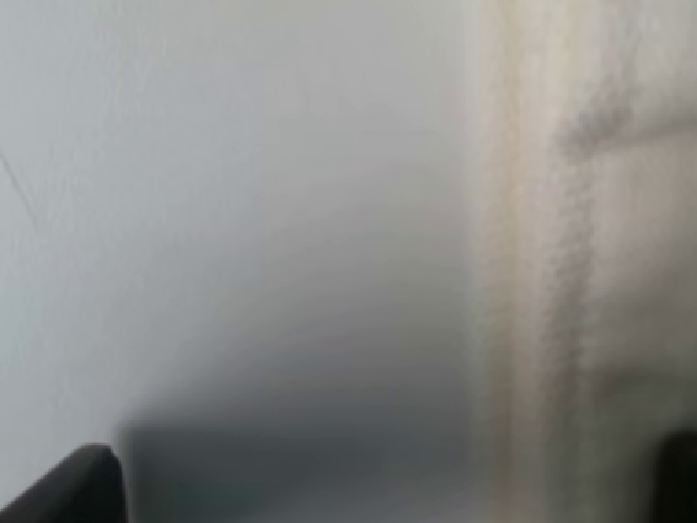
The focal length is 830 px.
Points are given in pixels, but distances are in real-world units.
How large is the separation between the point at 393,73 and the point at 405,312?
33mm

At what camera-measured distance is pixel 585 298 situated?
0.368 ft

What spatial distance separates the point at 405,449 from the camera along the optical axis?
12.5cm

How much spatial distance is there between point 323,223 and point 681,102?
48mm

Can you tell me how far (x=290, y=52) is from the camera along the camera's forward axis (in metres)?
0.106

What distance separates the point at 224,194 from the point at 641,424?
0.067m

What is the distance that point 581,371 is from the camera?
4.57 inches

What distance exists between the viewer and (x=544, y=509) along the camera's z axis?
124 mm

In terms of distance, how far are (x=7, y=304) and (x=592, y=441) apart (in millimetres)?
85

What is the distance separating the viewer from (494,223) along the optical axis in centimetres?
11.4

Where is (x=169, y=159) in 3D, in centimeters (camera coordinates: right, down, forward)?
(-2.4, -1.3, 11.1)

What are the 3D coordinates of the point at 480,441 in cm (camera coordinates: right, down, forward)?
(2.0, 2.7, 12.5)

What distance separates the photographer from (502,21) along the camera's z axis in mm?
103

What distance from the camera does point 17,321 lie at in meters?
0.119

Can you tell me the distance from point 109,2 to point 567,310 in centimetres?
7.2

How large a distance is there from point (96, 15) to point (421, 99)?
4.2 centimetres

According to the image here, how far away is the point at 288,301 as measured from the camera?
0.118 metres

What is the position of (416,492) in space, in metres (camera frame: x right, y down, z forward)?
(0.010, 0.035, 0.128)
